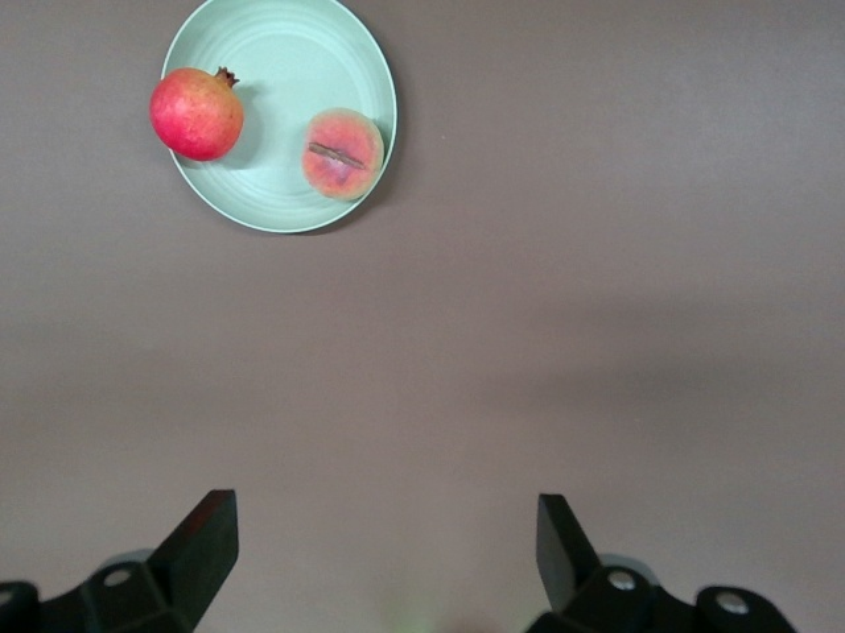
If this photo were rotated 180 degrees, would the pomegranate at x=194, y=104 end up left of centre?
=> No.
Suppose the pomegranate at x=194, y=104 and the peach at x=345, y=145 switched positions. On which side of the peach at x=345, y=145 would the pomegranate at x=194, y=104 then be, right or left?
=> Right.
